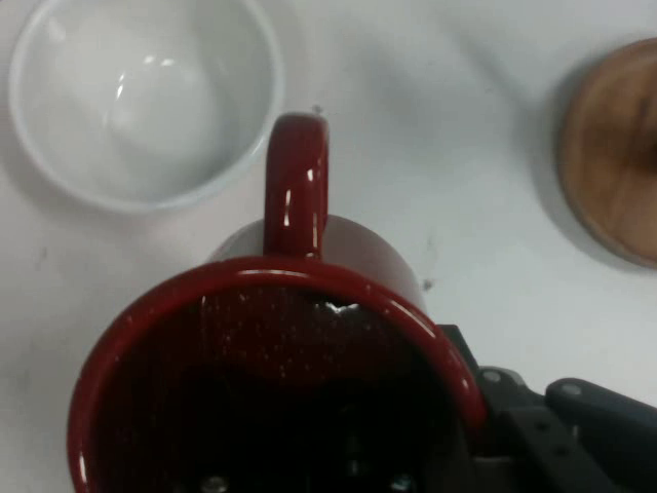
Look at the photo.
Q1. If I'm looking through this camera, how far away is the white bowl located at x=143, y=99, in mm? Just the number.
A1. 377

Q2. Could you tell me how far apart the white bowl located at x=143, y=99 and the surface at x=277, y=28 really are, in mm? Just the number.
A2. 96

Q3. What's the distance between the surface at x=54, y=241 and the surface at x=55, y=212, in mm? Just the number.
A3. 18

